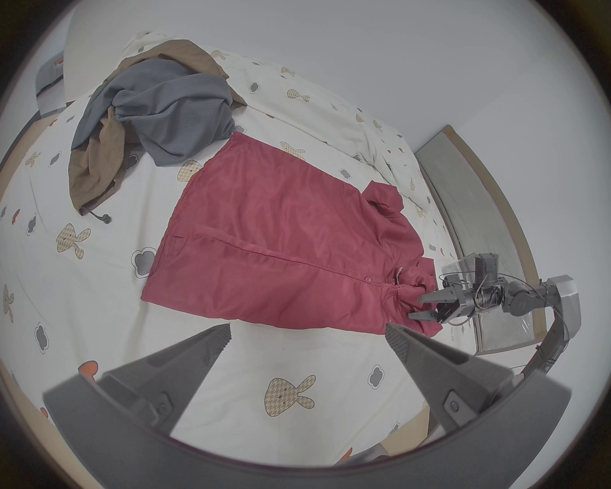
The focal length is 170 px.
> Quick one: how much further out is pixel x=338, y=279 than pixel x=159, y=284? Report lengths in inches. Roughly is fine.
4 inches
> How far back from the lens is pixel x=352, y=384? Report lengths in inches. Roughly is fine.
9 inches
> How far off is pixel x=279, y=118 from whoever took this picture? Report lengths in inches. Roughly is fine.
18 inches
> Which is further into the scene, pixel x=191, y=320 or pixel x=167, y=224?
pixel x=167, y=224
